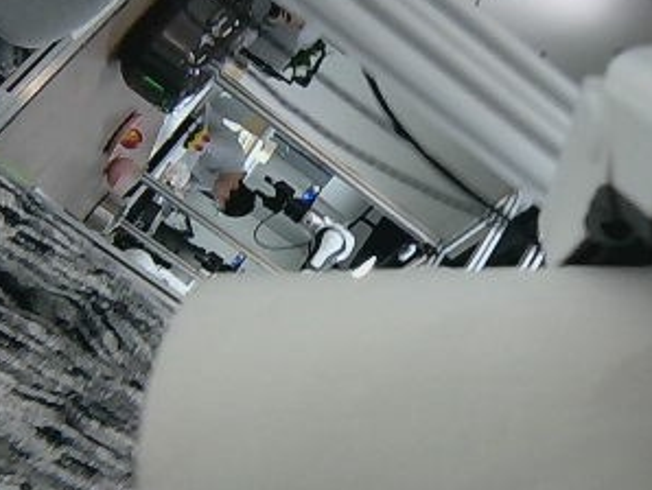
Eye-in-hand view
the point at (403, 22) camera range = 0.51 metres
measured distance the point at (403, 22) to the point at (296, 447) = 0.41 metres
how much farther the point at (75, 300) is than the point at (515, 456) = 1.19 metres
distance from camera to the point at (145, 292) = 1.32 metres
depth of the point at (296, 447) = 0.12 metres
depth to the point at (182, 486) = 0.12 metres
true distance the point at (416, 331) to the point at (182, 486) = 0.03 metres
